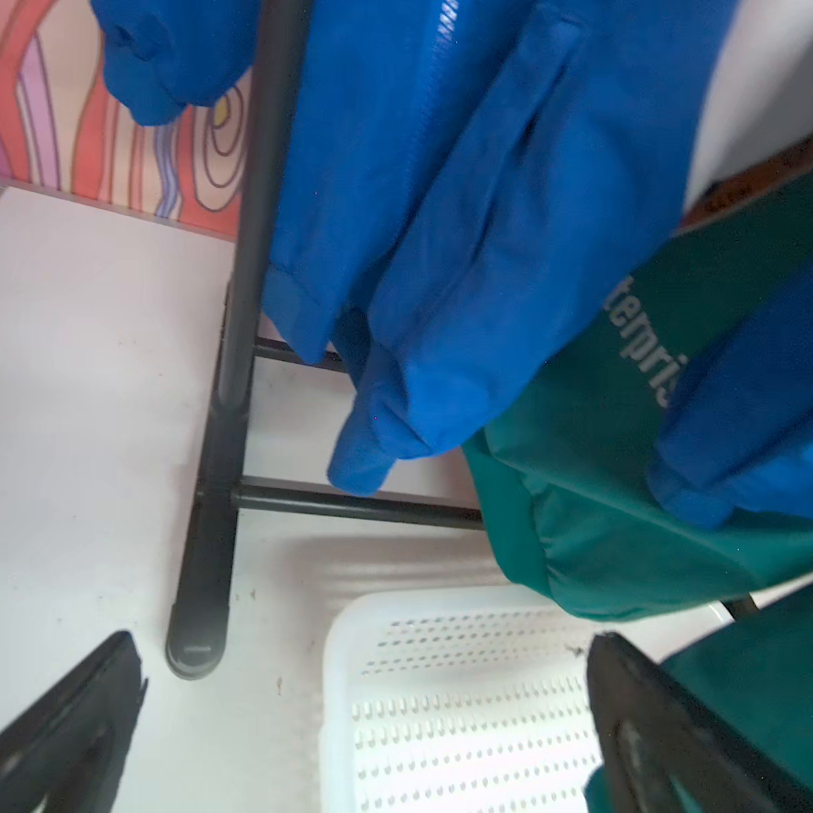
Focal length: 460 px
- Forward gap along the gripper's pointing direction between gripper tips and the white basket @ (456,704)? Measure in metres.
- 0.16m or so.
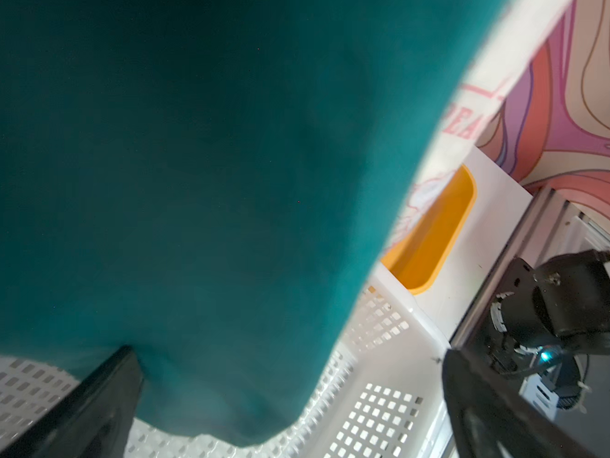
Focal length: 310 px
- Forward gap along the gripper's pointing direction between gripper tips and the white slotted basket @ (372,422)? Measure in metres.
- 0.10m or so.
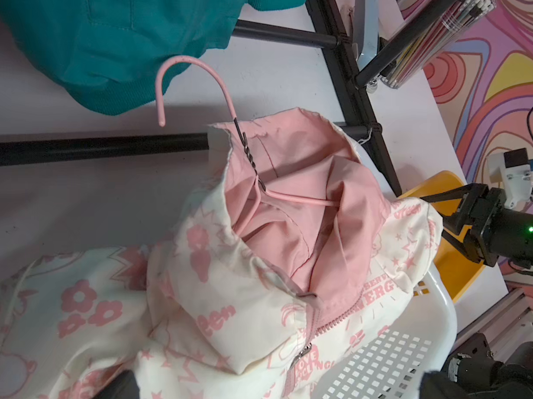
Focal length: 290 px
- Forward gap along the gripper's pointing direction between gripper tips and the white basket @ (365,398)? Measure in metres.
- 0.14m or so.
